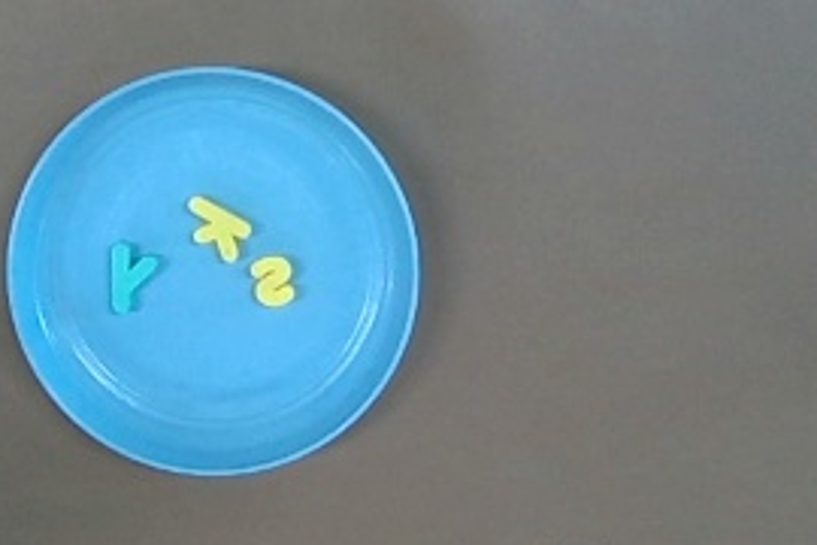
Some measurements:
Does the blue plate at 216,395 have a width larger than 4 inches? Write 1 for yes and 0 for no.

1

how far away is the blue plate at 216,395 from the camera in this shot
Report lengths in inches. Say it as you would aloud.

Twenty-three inches

